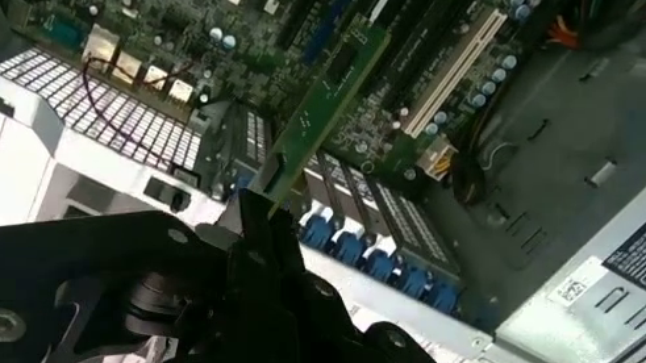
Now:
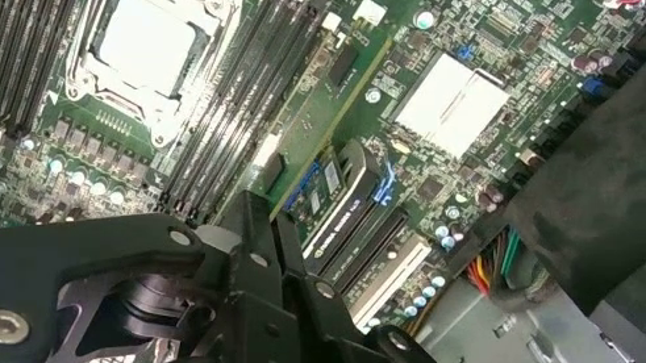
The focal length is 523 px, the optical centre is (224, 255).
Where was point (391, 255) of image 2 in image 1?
[464, 30]
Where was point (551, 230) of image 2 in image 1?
out of view
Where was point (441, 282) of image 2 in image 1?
[512, 62]
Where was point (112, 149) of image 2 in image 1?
out of view
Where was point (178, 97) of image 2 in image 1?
out of view
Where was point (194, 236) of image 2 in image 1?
on the gripper
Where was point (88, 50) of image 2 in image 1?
out of view
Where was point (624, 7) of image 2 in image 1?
out of view
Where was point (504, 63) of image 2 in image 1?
out of view
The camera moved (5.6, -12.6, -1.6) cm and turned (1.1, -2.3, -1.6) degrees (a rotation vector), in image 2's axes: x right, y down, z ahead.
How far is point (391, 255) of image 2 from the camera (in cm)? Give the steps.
Same point in image 1: (464, 30)
Lens distortion: small
With the camera's turn undone = (464, 30) rotated by (-1.1, 2.3, 1.6) degrees = (494, 45)
Shift in y = 45 - 255 = -210 px
Pixels from centre = 45 - 255 = -210 px
Depth = (focal length · move down - pixels from centre · move ahead) / shift = (523 · (-12.6) - (-210) · (-1.6)) / (-210) = (-6589.8 - 336) / (-210) = -6925.8 / (-210) = 33.0 cm
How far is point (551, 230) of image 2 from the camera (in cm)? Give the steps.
Same point in image 1: out of view, so can't triangulate
Estimated depth ≈ 24.4 cm
